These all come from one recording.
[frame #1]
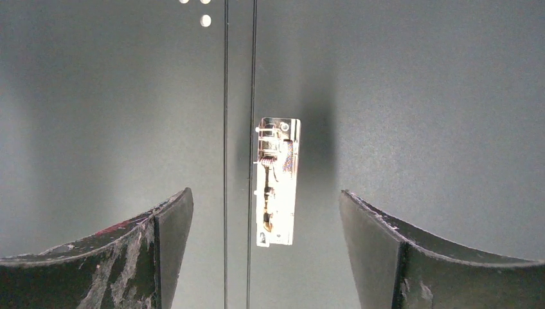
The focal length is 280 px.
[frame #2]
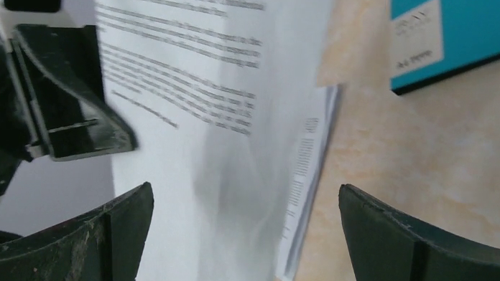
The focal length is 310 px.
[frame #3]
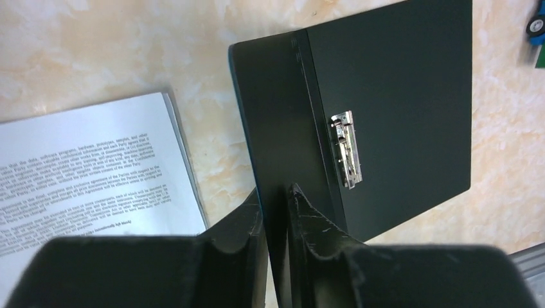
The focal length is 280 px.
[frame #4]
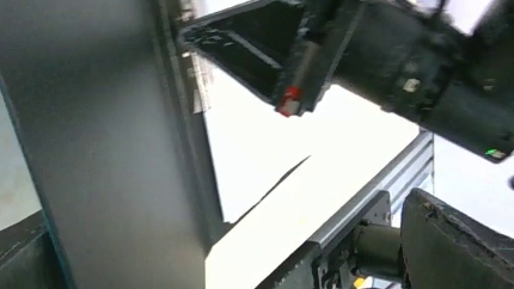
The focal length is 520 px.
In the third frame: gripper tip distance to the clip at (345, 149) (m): 0.218
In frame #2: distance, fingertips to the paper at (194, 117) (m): 0.044
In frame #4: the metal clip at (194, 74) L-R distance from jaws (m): left by 0.040
